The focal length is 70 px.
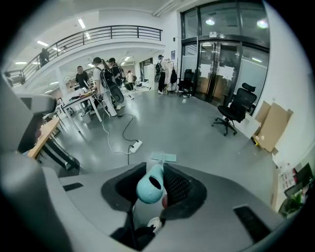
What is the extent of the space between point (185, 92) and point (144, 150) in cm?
322.5

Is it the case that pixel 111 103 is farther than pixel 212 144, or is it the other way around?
pixel 111 103

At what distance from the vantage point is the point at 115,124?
1.591 m

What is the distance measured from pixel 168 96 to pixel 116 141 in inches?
106.42

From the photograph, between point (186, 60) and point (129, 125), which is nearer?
point (129, 125)

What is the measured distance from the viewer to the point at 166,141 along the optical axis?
1239mm

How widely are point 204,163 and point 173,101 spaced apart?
7.436ft

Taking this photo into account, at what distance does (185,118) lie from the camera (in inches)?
70.67

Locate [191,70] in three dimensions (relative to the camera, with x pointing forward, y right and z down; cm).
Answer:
(253.6, 139.4, -233.1)

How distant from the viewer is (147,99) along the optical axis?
281.2 centimetres

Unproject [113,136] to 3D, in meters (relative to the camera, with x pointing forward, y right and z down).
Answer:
(1.301, -0.867, 0.220)

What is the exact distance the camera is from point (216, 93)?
7.561ft

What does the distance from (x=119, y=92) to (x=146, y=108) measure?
34.47 inches

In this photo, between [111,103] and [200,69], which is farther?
[200,69]

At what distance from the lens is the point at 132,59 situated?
12.738 ft

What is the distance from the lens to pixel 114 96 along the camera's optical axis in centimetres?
159.9

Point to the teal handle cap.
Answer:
[151, 185]

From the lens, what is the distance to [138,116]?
6.074ft
